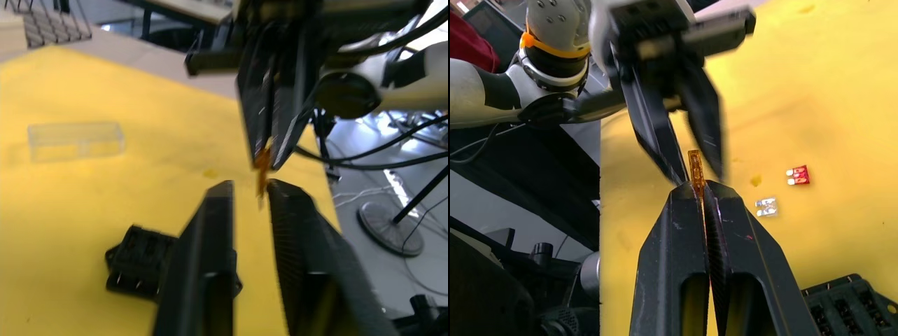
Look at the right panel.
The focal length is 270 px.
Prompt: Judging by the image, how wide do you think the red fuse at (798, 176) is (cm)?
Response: 1.8 cm

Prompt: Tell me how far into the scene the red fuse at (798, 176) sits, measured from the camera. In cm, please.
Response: 25.0 cm

